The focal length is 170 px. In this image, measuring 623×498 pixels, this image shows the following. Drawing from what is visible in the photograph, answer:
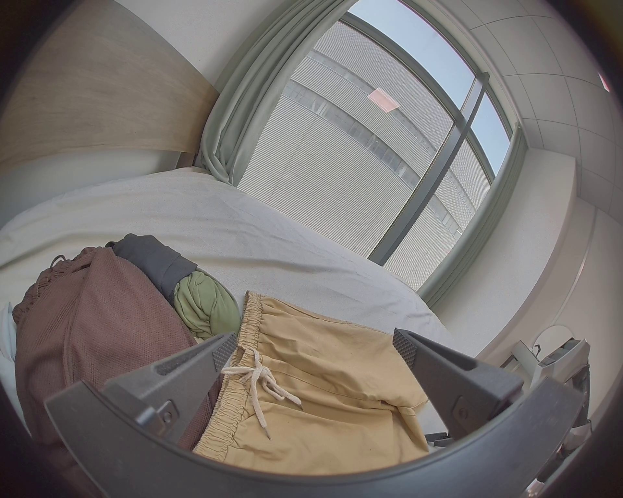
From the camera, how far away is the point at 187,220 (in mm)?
407

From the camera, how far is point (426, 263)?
154.8 cm

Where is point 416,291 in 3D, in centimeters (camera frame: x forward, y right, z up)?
(165.7, 117.6, -47.5)

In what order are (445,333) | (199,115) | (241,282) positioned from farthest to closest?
1. (445,333)
2. (199,115)
3. (241,282)

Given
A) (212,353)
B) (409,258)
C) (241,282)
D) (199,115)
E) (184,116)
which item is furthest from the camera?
(409,258)

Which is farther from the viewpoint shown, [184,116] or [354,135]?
[354,135]

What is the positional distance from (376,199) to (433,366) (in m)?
1.419

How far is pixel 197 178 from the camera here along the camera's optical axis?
71.0 cm

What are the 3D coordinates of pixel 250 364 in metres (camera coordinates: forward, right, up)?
(0.186, -0.080, -0.151)

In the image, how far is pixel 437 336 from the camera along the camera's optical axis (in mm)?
707

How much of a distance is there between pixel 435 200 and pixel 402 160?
472 mm

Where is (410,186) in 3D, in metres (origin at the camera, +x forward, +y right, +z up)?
(1.293, 0.869, 0.551)

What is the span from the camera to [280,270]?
1.575 ft

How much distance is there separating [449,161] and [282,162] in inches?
55.07

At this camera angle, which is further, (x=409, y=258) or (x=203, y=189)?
(x=409, y=258)

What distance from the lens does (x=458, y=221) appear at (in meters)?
1.404

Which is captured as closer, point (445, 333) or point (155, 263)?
point (155, 263)

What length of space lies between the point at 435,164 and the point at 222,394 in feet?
5.998

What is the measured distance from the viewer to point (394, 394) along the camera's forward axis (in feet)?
0.741

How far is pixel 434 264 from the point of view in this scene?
5.155ft

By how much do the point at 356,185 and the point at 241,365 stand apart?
4.265 ft

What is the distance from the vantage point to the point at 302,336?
0.853 feet

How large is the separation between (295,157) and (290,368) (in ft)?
3.855
